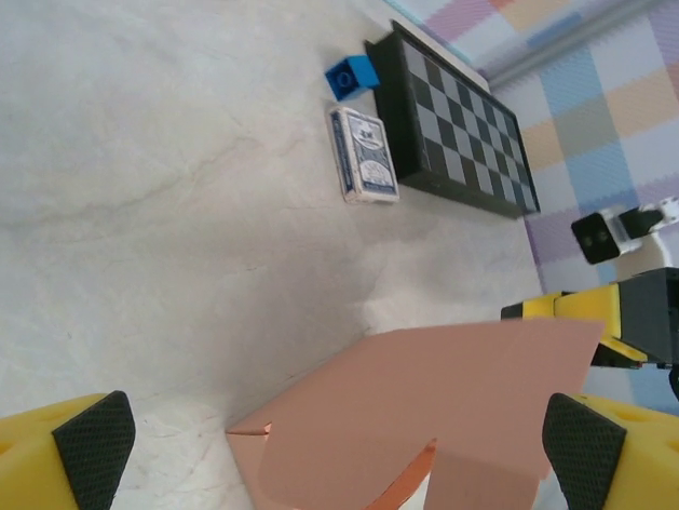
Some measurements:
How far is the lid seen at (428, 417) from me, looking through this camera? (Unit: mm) 181
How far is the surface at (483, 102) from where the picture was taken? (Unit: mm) 627
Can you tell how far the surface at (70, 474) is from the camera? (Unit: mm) 72
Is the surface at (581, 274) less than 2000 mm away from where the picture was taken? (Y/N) Y
